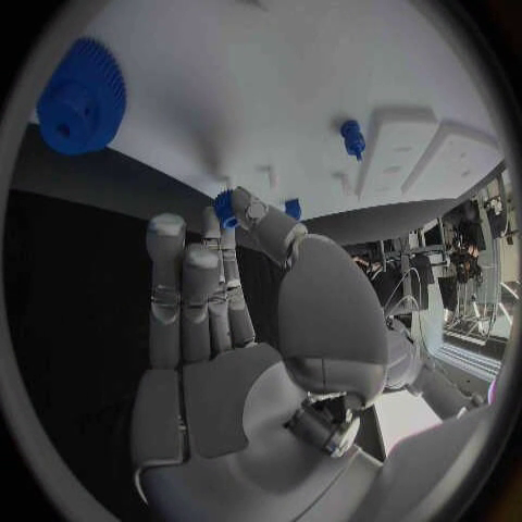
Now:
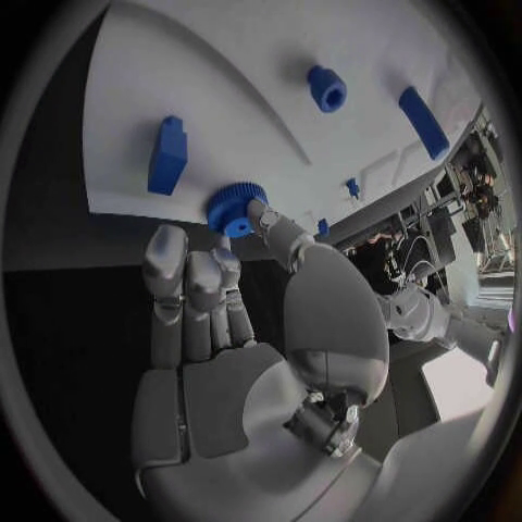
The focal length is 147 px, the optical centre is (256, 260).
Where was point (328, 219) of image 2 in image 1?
[304, 204]
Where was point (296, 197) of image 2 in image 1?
[233, 111]
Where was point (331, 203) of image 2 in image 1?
[309, 169]
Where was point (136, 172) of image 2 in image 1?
moved
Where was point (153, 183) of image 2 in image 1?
moved
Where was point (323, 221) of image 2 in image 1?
[294, 202]
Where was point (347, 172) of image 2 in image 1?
[347, 92]
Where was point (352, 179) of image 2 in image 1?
[355, 123]
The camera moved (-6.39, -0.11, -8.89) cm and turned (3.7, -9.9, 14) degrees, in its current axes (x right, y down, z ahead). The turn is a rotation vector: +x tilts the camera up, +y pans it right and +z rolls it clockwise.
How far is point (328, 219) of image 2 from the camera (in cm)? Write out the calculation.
In image 1: (304, 204)
Lens distortion: too large to triangulate
Depth by eye ≈ 27.3 cm
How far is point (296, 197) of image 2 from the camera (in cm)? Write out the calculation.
In image 1: (233, 111)
Lens distortion: too large to triangulate
Depth by eye ≈ 16.4 cm
